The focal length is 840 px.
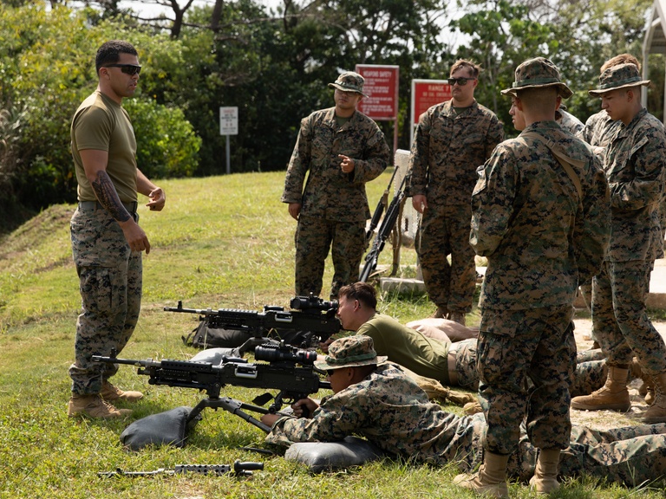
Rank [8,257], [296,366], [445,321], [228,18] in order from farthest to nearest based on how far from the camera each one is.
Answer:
[228,18] > [8,257] > [445,321] > [296,366]

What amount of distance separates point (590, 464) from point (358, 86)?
12.9ft

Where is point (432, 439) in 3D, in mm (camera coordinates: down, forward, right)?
(1026, 4511, 535)

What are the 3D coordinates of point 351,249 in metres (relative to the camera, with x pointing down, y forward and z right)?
(0.00, 7.44, 0.17)

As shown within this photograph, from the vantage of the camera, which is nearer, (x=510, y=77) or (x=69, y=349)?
(x=69, y=349)

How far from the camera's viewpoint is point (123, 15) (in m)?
30.7

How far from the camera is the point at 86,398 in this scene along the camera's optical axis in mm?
5364

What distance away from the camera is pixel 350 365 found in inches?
179

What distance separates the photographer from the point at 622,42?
1187 inches

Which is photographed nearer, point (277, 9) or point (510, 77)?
point (510, 77)

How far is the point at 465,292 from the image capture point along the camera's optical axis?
7.50m

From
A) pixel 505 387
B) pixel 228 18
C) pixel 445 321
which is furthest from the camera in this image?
pixel 228 18

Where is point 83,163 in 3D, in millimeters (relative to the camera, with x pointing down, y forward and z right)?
(-529, 5206, -1523)

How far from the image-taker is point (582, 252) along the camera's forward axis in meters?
4.13

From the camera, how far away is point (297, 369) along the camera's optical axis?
4832 mm

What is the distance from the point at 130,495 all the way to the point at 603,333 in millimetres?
3338

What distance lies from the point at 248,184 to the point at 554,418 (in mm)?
14920

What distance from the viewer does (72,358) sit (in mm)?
7054

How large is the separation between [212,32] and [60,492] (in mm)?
27755

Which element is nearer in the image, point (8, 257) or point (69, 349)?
point (69, 349)

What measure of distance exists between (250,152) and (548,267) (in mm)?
27946

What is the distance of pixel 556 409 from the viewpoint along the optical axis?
4.07 meters

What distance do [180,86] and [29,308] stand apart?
20.5 meters
